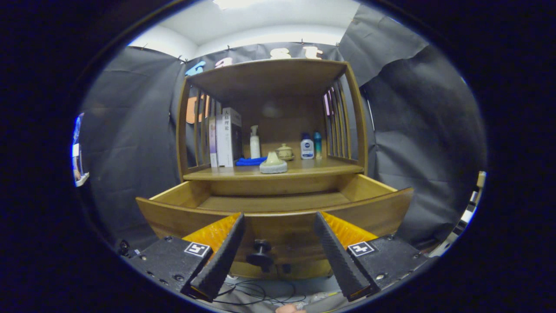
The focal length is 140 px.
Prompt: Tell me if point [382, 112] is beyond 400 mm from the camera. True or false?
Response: True.

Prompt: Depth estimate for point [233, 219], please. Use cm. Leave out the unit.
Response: 12.1

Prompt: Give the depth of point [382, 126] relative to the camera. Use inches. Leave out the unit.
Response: 29.3

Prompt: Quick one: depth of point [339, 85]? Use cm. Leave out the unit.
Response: 41.7

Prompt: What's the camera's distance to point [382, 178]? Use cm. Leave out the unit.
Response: 76.0

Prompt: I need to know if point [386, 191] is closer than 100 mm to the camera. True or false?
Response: False.

